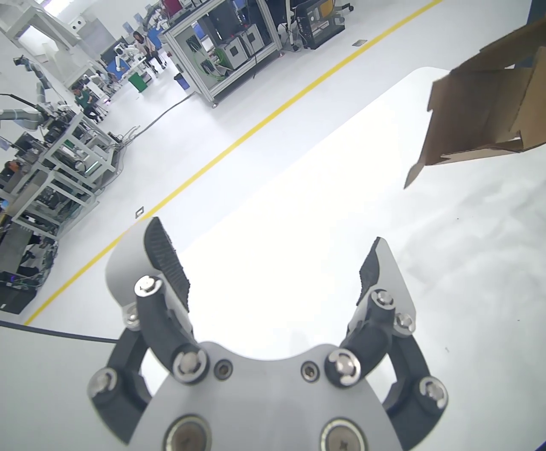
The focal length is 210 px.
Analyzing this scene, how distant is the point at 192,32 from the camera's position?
7.405 ft

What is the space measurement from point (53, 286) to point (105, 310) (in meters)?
1.519

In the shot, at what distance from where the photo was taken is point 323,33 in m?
2.317

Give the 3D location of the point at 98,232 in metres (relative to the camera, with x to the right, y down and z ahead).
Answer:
(-2.188, 0.047, 2.560)

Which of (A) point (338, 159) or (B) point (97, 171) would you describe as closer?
(A) point (338, 159)

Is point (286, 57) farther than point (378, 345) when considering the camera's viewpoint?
Yes

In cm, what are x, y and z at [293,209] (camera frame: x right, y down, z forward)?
(6.2, -4.3, 46.4)

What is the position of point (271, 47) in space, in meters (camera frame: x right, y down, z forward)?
(0.065, -2.360, 2.545)

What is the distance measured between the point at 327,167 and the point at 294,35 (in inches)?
121.04

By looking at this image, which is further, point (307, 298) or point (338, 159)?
point (338, 159)

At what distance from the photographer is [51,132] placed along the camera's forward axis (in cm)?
269.2

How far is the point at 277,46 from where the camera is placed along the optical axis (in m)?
2.559

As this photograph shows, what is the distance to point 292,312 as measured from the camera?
0.354 meters

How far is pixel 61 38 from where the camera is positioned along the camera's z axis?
4.620 meters

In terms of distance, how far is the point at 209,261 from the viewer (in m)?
0.499

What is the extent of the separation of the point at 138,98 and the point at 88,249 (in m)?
5.355

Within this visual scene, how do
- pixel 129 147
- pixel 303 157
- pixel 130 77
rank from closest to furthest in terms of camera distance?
1. pixel 303 157
2. pixel 129 147
3. pixel 130 77

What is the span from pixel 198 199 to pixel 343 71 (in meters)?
1.837

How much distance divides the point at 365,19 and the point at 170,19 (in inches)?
91.88

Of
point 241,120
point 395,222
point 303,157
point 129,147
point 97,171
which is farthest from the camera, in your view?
point 129,147

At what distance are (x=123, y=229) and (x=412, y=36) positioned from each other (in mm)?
3538

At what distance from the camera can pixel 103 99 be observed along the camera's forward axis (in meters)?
6.384

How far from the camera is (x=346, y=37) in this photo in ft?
7.259
